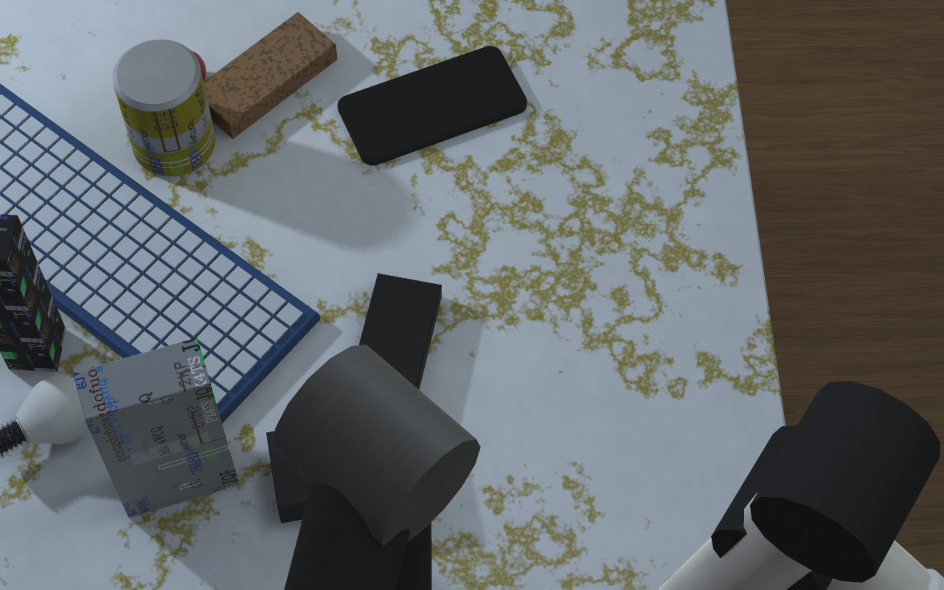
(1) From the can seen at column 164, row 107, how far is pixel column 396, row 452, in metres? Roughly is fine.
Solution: 0.8
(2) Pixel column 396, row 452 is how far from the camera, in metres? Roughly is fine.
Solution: 0.8
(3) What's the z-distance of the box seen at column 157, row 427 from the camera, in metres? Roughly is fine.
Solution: 1.3
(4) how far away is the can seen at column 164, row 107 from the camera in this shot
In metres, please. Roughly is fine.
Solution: 1.4
